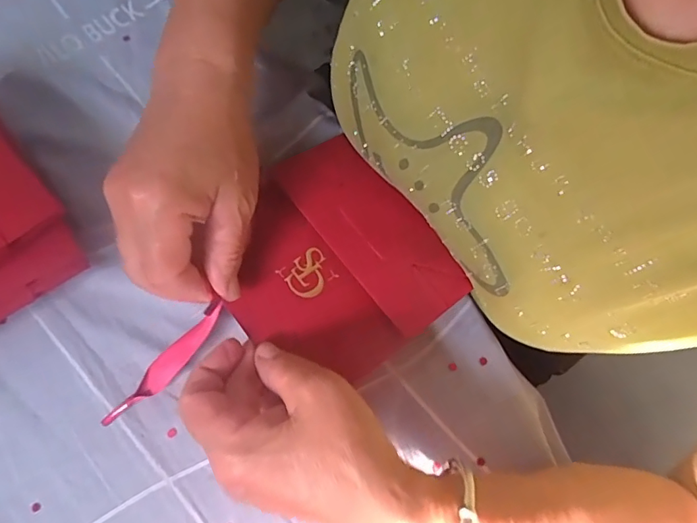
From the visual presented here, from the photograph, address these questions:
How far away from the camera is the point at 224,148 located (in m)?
0.24

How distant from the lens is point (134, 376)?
30.7 cm

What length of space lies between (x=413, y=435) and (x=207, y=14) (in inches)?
10.70

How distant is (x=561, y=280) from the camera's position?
24.4 centimetres

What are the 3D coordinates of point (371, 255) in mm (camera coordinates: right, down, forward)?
(15, -4, 301)

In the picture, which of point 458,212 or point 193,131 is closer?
point 193,131

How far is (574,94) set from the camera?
0.680 ft

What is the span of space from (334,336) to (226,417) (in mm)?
80

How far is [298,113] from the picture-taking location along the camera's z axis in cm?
34.4

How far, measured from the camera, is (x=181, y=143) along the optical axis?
0.23 m

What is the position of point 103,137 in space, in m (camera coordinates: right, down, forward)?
(-0.175, -0.088, 0.345)

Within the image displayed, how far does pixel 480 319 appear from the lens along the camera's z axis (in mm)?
314

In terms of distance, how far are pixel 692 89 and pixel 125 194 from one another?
0.24 metres

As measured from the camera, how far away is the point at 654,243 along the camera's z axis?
0.21 m

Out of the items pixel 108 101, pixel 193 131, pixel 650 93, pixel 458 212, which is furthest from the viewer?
pixel 108 101

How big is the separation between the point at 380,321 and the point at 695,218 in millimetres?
161

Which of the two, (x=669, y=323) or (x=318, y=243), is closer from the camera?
(x=669, y=323)

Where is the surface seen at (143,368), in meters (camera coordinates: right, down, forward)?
(-0.130, 0.068, 0.307)

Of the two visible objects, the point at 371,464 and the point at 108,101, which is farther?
the point at 108,101

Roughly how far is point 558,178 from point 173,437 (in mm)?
266

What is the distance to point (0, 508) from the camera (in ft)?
0.97

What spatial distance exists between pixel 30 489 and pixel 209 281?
7.04 inches

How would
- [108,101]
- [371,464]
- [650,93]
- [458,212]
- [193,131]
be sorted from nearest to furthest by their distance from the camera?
[650,93], [371,464], [193,131], [458,212], [108,101]
